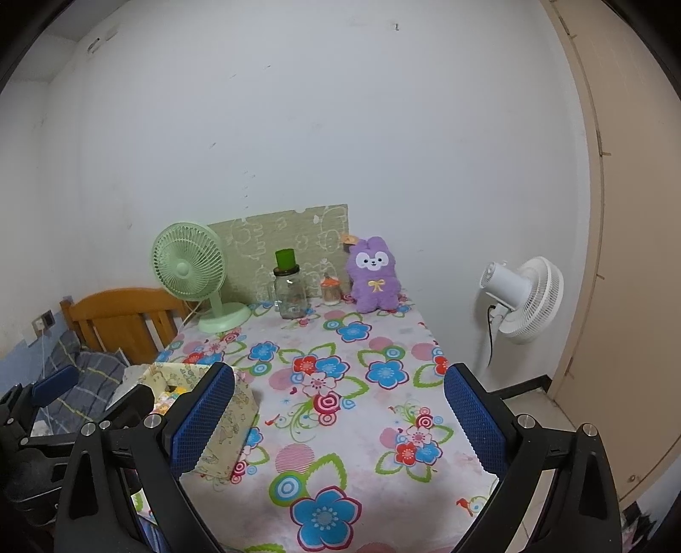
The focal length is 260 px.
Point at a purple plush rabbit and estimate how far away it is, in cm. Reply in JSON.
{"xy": [375, 277], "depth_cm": 69.6}
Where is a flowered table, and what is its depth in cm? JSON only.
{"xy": [362, 417], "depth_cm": 37.8}
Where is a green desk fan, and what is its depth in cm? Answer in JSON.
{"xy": [192, 272], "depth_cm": 57.3}
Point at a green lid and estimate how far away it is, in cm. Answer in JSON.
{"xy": [285, 259], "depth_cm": 67.1}
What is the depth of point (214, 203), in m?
0.73
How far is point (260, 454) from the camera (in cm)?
32.0
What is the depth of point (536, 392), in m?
1.08
